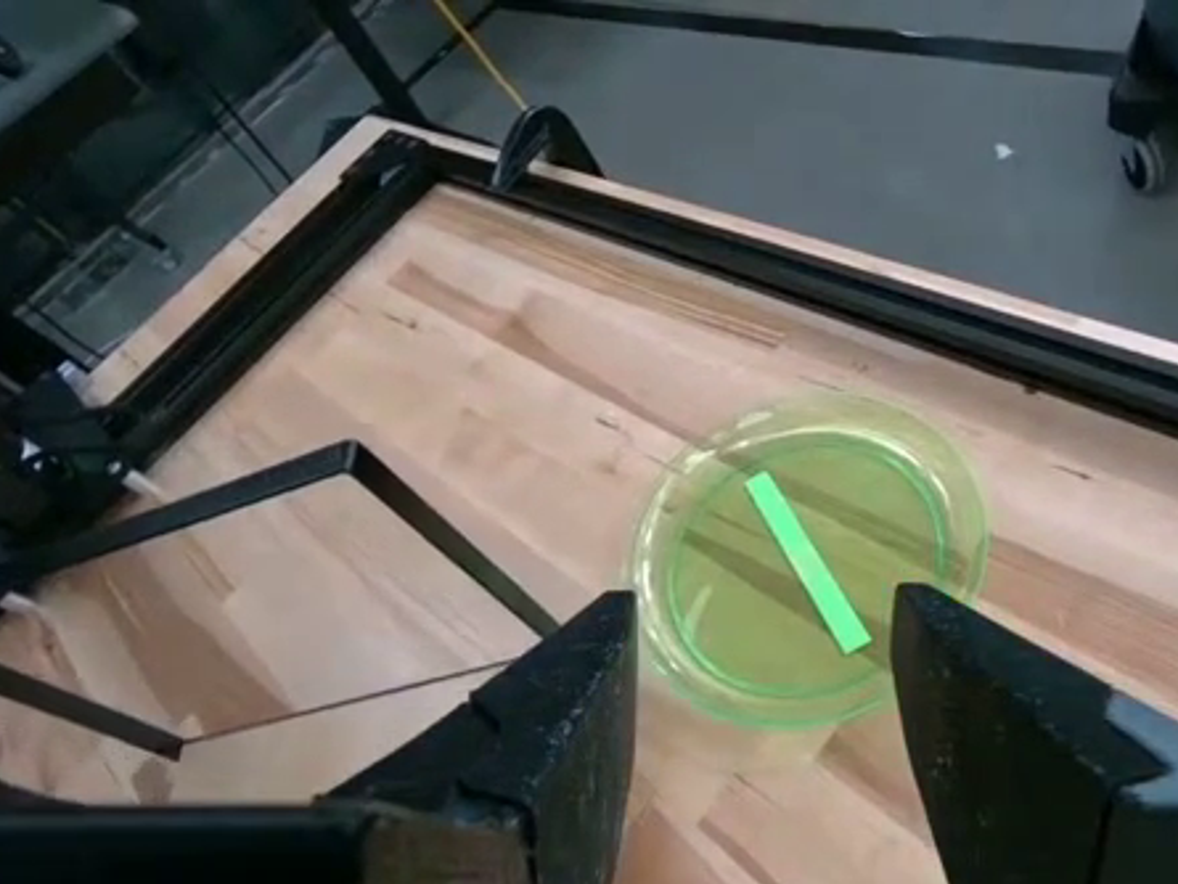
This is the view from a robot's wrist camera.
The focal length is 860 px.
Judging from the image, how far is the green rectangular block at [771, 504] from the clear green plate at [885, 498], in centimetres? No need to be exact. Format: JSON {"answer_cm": 5}
